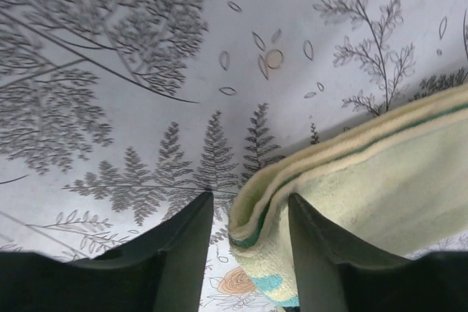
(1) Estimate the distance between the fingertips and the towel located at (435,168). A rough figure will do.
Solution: 11 centimetres
